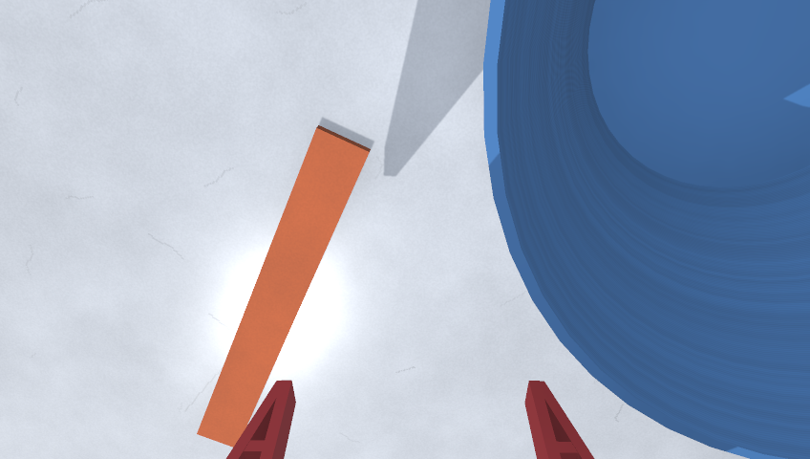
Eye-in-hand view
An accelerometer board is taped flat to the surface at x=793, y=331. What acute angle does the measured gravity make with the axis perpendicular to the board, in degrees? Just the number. 66
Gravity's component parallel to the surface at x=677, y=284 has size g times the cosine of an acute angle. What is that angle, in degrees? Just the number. 25
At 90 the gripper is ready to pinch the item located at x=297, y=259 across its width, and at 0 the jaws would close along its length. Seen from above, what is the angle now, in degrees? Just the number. 65
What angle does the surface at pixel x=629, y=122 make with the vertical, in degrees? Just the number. 90
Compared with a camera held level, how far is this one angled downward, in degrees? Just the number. 65
